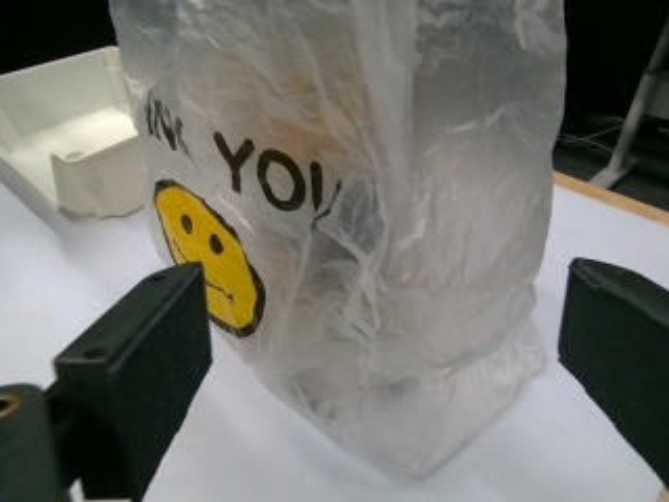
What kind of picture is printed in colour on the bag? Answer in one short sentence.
It has a yellow smiley face with a black outline.
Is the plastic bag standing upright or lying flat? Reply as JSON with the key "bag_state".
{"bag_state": "upright"}
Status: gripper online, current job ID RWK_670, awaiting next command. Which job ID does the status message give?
Job ID RWK_670
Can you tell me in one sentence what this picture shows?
A translucent printed plastic bag stands on a white surface between two dark gripper fingers, with an off-white plastic tray behind it on the left.
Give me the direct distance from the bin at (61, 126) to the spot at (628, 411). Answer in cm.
I'd say 72.1 cm.
